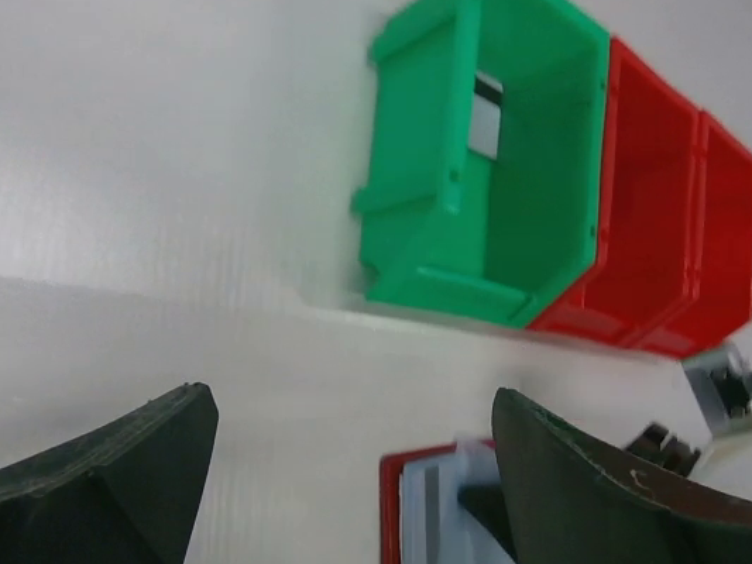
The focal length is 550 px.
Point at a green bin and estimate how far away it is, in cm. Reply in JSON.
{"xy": [471, 236], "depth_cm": 36.3}
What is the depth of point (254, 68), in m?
0.273
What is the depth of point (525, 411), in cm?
11.8
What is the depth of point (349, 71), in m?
0.307
